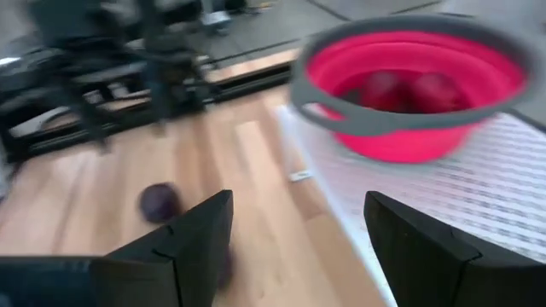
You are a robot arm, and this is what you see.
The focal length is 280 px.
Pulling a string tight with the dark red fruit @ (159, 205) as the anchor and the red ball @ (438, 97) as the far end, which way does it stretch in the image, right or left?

right

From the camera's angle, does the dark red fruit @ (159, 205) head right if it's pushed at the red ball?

yes

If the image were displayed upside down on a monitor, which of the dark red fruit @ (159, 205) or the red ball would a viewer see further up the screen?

the dark red fruit

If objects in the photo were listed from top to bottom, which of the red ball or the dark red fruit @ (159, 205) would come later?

the dark red fruit

